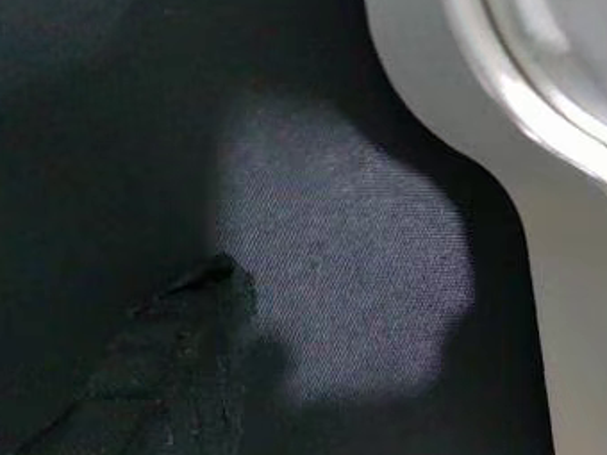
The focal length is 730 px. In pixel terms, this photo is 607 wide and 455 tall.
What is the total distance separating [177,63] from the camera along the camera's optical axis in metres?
0.110

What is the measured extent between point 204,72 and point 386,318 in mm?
50

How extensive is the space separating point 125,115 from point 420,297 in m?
0.056

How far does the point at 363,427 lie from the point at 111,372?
6.1 cm

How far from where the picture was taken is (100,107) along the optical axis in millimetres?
110

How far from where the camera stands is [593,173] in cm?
7.8

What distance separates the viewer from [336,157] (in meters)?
0.116

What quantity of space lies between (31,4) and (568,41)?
0.246ft

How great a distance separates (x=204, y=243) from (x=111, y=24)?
0.035m

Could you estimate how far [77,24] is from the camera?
10.8 centimetres

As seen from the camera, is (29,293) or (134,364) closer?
(134,364)

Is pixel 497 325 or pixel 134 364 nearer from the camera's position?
pixel 134 364

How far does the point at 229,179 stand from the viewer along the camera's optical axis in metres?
0.114

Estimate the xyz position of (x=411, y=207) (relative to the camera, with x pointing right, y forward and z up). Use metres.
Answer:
(0.018, 0.120, 0.003)

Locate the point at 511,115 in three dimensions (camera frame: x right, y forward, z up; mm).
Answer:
(22, 75, 12)

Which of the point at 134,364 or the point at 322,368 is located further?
the point at 322,368

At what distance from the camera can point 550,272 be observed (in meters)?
0.100

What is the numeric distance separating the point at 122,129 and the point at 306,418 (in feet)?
0.182

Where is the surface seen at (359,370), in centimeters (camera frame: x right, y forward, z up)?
(1.0, 12.3, -2.4)

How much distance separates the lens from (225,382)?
8.7 cm

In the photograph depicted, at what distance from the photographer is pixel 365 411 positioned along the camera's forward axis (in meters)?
0.125
